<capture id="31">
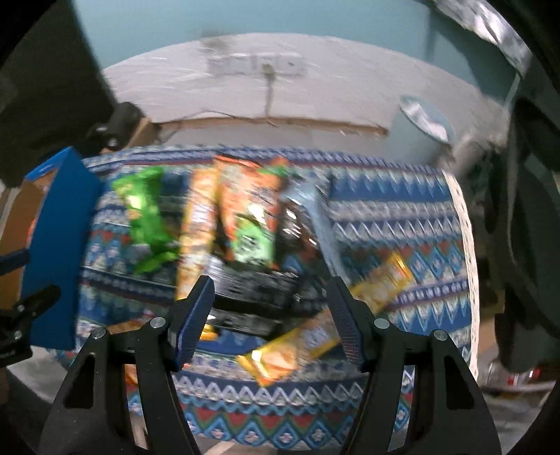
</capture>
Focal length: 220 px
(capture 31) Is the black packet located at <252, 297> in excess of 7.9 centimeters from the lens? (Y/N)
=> Y
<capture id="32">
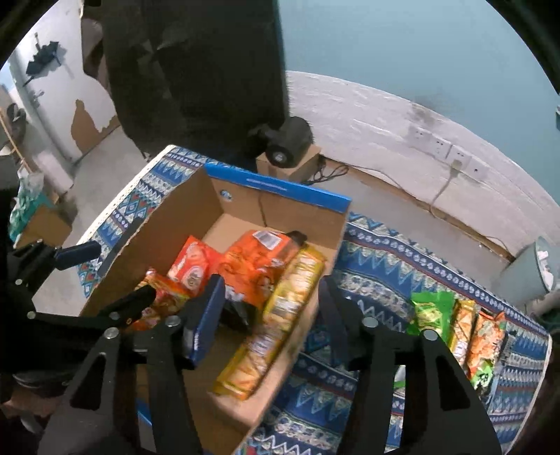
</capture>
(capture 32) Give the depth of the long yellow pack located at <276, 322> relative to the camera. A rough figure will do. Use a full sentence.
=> The long yellow pack located at <276, 322> sits 24 centimeters from the camera.
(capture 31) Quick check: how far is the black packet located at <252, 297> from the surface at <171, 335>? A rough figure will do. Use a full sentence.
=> The straight-line distance between the black packet located at <252, 297> and the surface at <171, 335> is 13 centimeters.
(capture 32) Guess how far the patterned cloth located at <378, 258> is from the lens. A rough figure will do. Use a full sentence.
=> The camera sees the patterned cloth located at <378, 258> at a depth of 28 centimeters.
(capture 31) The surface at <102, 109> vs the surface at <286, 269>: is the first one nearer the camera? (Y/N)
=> N
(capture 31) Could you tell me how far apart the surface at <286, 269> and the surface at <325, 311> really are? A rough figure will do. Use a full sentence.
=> Measured point to point, the surface at <286, 269> and the surface at <325, 311> are 7 centimeters apart.
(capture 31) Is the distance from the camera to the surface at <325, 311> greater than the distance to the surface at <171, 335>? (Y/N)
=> Y
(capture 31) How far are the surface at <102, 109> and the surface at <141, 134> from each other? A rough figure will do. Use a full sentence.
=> The vector from the surface at <102, 109> to the surface at <141, 134> has a length of 25 centimeters.
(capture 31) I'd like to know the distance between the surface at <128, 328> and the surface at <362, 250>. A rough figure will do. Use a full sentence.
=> The surface at <128, 328> and the surface at <362, 250> are 30 centimeters apart.
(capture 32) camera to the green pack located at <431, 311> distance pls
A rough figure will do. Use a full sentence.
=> Judging by eye, the green pack located at <431, 311> is 18 centimeters from the camera.
